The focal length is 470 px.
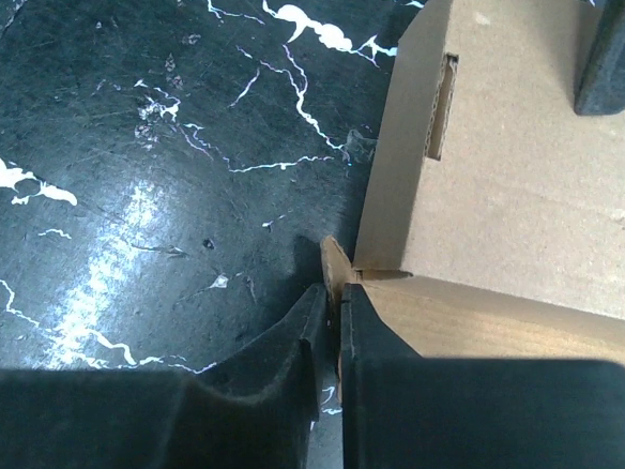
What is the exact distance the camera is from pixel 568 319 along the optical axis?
14.2cm

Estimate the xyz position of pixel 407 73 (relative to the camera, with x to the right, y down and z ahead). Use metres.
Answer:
(0.032, -0.054, 0.152)

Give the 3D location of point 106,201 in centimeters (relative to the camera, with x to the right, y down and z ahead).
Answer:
(-6.7, -1.1, 15.9)

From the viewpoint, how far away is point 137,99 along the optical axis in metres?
0.16

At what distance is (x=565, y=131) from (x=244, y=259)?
0.358ft

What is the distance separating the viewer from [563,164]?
0.12 metres

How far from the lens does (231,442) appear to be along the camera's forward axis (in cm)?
5.0

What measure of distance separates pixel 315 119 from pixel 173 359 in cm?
9.6

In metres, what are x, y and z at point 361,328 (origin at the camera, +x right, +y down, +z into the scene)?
(0.011, 0.020, 0.101)

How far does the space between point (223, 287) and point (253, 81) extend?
0.239 ft

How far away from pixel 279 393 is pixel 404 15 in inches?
6.27

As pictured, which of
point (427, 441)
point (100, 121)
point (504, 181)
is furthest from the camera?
point (100, 121)

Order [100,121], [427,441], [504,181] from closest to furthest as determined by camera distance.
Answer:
1. [427,441]
2. [504,181]
3. [100,121]

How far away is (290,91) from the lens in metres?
0.17

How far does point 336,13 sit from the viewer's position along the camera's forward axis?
172 millimetres

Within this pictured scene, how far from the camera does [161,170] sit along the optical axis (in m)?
0.16

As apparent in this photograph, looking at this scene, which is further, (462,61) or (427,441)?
(462,61)

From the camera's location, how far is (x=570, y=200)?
0.407 ft

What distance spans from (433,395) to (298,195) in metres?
0.14

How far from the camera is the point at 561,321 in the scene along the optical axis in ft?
0.49

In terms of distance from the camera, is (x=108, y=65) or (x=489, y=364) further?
(x=108, y=65)

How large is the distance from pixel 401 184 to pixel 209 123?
0.07 m

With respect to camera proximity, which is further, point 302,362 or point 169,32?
point 169,32
